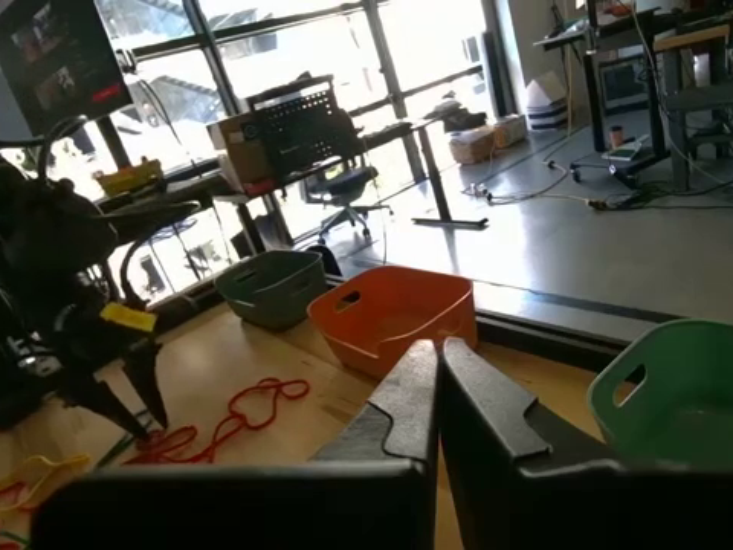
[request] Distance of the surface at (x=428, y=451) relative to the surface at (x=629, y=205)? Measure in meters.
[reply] It's about 3.23 m.
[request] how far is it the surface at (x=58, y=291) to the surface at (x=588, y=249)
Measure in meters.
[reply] About 2.51 m, straight-line.
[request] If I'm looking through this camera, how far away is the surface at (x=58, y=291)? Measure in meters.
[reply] About 0.42 m from the camera.
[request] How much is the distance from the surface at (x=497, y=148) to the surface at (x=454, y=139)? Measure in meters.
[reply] Roughly 0.50 m in a straight line.
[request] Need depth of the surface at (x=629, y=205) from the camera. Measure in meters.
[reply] Roughly 2.85 m from the viewpoint.
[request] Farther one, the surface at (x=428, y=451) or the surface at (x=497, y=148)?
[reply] The surface at (x=497, y=148), I'd say.
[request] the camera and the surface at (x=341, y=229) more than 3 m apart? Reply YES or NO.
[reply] YES
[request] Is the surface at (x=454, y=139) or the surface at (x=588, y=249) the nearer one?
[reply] The surface at (x=588, y=249) is in front.
